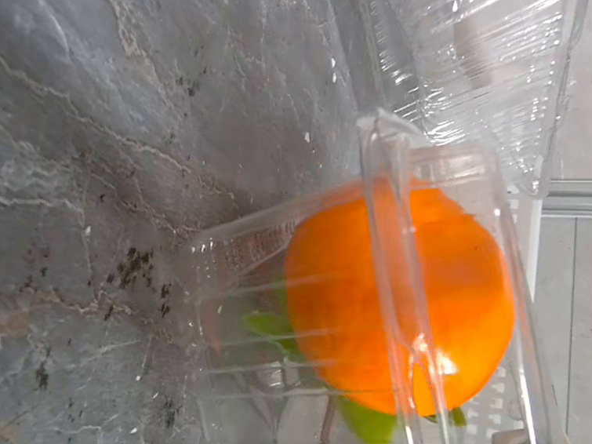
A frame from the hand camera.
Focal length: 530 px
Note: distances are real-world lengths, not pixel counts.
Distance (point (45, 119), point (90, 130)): 0.5 inches.
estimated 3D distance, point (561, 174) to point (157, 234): 28.0 inches.
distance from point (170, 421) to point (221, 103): 3.7 inches.
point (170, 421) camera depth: 5.8 inches.
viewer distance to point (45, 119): 4.0 inches.
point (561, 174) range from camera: 29.4 inches.
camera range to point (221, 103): 6.8 inches.
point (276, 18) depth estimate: 8.4 inches.
